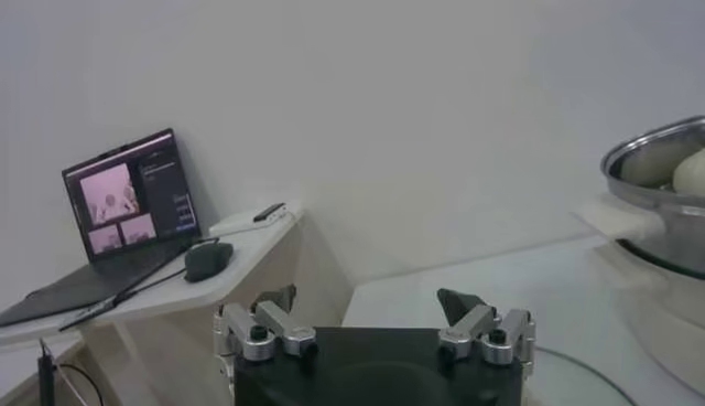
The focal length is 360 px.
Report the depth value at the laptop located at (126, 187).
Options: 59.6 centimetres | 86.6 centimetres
86.6 centimetres
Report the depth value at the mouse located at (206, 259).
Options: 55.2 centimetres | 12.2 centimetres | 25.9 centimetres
55.2 centimetres
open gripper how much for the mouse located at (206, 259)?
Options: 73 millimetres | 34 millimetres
73 millimetres
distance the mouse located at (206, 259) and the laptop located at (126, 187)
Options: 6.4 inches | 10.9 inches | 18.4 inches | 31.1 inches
18.4 inches
